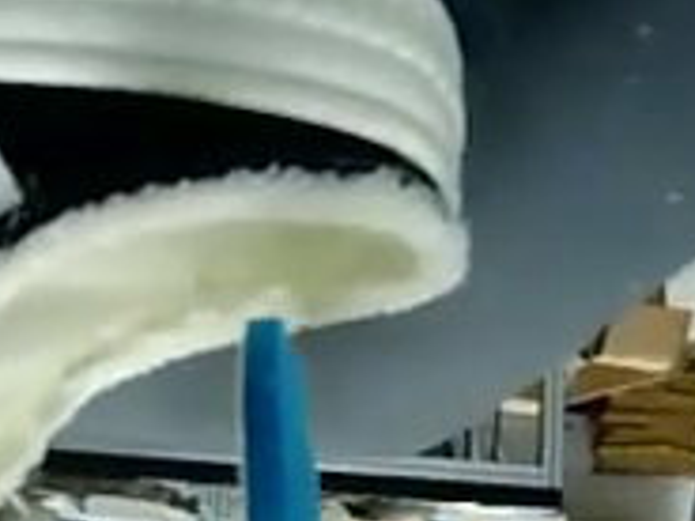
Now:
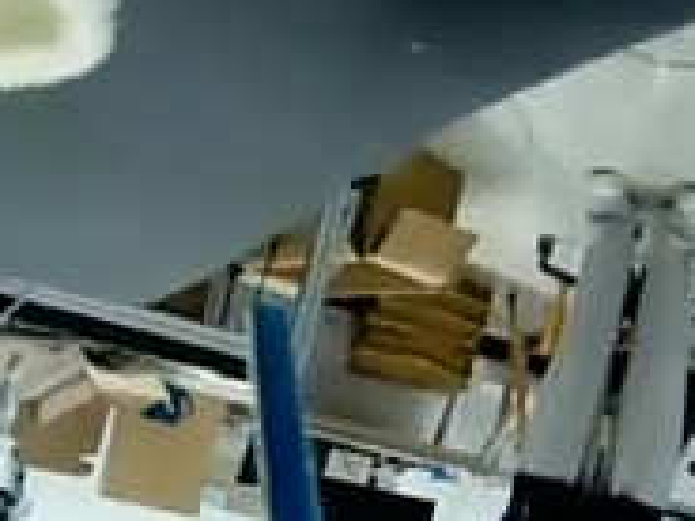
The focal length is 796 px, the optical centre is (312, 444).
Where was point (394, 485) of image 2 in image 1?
out of view
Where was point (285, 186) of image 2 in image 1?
[555, 332]
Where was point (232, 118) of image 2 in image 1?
[504, 284]
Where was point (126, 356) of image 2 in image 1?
[386, 504]
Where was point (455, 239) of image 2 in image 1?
[672, 321]
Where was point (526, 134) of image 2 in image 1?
out of view
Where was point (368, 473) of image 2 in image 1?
out of view
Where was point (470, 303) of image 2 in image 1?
out of view
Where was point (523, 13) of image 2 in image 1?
out of view
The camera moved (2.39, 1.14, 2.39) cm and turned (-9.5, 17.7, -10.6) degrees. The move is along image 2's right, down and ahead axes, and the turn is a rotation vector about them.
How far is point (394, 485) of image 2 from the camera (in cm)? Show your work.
In image 1: out of view, so can't triangulate
Depth by eye ≈ 331.9 cm
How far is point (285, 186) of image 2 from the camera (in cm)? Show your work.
In image 1: (555, 332)
Lens distortion: too large to triangulate
Depth by eye ≈ 30.2 cm
